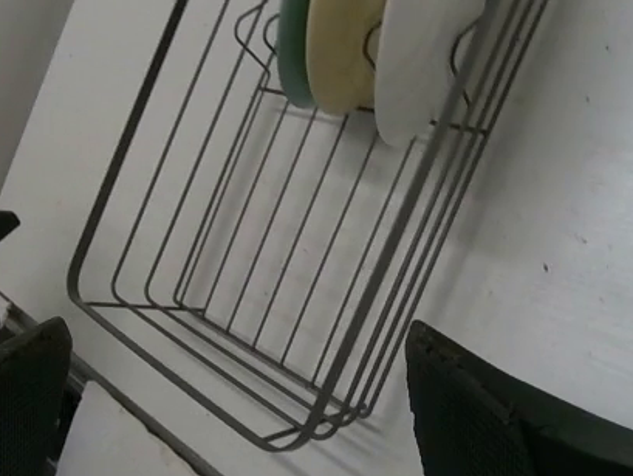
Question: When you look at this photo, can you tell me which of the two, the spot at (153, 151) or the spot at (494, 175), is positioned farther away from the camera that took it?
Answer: The spot at (153, 151) lies farther out.

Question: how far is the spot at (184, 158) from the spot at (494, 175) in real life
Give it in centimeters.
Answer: Best guess: 30.4 centimetres.

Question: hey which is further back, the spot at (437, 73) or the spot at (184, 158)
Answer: The spot at (184, 158) sits farther back.

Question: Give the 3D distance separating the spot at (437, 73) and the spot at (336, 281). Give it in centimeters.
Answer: Close to 17.1 centimetres.

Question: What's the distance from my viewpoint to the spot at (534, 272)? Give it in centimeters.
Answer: 36.7 centimetres from the camera.

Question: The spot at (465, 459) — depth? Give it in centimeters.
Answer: About 10.6 centimetres.

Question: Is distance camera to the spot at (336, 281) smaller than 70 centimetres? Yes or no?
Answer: yes

